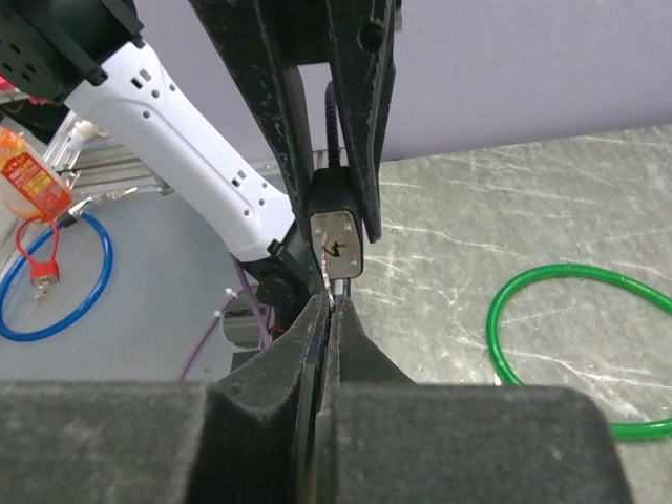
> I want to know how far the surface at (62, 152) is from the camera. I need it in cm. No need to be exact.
91 cm
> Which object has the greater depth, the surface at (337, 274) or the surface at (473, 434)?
the surface at (337, 274)
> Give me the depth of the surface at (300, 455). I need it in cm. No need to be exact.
6 cm
